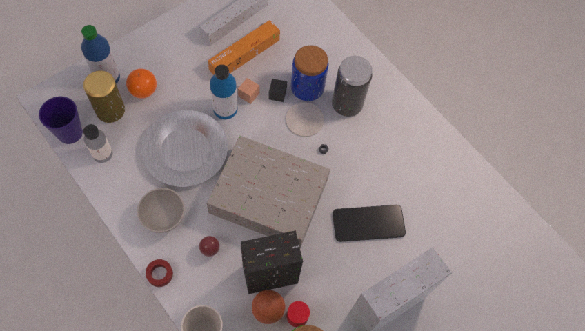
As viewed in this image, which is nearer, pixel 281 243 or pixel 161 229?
pixel 281 243

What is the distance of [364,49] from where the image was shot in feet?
5.105

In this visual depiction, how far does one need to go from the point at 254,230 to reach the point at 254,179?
110 mm

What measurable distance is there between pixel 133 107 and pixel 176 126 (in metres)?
0.116

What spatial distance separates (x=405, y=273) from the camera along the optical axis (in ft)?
3.666

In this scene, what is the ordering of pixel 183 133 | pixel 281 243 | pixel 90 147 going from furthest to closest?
pixel 183 133, pixel 90 147, pixel 281 243

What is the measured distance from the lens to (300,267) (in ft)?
3.911

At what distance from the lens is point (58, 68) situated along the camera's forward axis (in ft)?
7.283

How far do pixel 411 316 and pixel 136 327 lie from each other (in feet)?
3.036

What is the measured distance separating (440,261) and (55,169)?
4.605 ft

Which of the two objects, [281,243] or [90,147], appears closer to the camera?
[281,243]

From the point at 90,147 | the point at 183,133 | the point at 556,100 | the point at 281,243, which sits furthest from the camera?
the point at 556,100

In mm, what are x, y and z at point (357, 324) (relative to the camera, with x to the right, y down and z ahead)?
(127, 311, 1234)

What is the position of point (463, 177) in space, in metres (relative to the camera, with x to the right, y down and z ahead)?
(0.385, 0.027, 1.425)

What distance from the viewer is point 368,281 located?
4.316 feet

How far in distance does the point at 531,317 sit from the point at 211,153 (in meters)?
0.763

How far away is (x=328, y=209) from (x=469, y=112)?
3.445 ft

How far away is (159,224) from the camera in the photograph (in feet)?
4.396

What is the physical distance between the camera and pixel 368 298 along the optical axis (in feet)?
3.593

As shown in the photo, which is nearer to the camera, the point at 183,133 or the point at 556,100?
the point at 183,133

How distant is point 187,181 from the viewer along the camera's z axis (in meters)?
1.375

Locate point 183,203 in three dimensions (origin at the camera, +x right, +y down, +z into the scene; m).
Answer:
(-0.228, 0.079, 1.325)

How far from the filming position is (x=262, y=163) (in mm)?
1348
